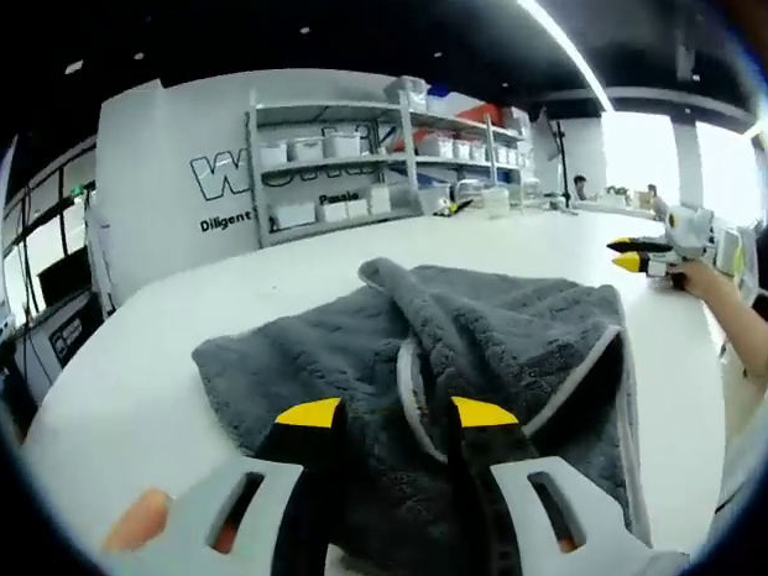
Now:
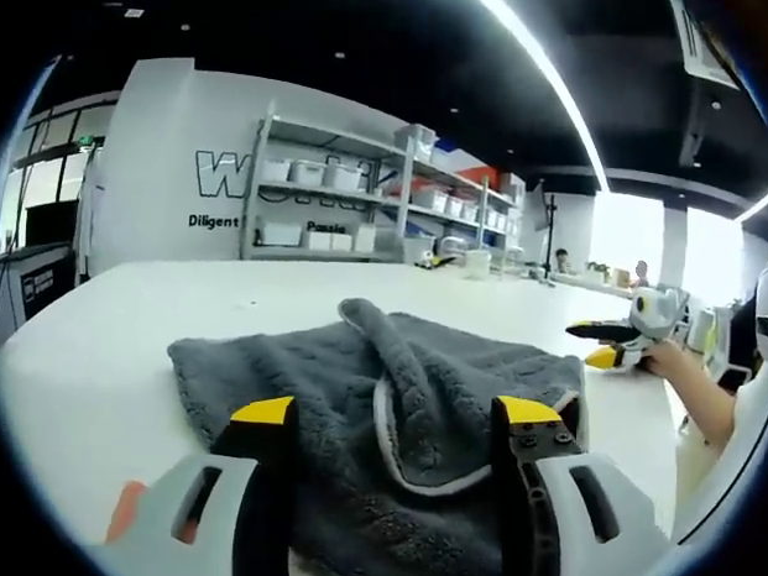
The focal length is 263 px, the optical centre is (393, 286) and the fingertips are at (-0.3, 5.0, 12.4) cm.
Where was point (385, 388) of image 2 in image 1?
[411, 349]
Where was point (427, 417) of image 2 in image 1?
[459, 375]
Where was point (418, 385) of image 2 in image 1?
[445, 339]
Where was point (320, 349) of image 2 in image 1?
[346, 318]
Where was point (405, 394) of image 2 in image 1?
[431, 352]
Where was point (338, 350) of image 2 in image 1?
[363, 316]
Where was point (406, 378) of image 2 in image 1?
[431, 334]
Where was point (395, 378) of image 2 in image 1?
[420, 336]
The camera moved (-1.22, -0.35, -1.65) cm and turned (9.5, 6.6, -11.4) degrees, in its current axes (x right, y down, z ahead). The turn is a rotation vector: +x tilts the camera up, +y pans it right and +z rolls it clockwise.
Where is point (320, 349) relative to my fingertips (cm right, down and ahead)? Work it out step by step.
Match in image 1: (346, 318)
Lens distortion: too large to triangulate
Estimated depth ≈ 24.7 cm
Right of the camera ≈ -7.2 cm
Down from the camera ≈ 6.2 cm
Offset = (right, down, depth) - fingertips = (-7.2, 6.2, 24.7) - (-0.3, 5.0, 12.4) = (-6.9, 1.2, 12.3) cm
Between the fingers? no
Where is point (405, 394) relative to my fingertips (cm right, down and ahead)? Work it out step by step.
Match in image 1: (431, 352)
Lens distortion: small
With the camera's turn undone = (431, 352) rotated by (-9.5, -6.6, 11.4) degrees = (383, 404)
Parallax in x = 383 - 405 = -22 px
Pixels from centre = 383 - 393 = -10 px
Depth = (focal length * move right - pixels from centre * move ahead) / parallax = (263 * (-1.22) - (-10) * (-1.65)) / (-22) = (-320.86 - 16.5) / (-22) = -337.36 / (-22) = 15.3 cm
Right of the camera ≈ 0.7 cm
Down from the camera ≈ 6.8 cm
Offset = (right, down, depth) - fingertips = (0.7, 6.8, 15.3) - (-0.3, 5.0, 12.4) = (1.0, 1.8, 2.9) cm
Between the fingers? no
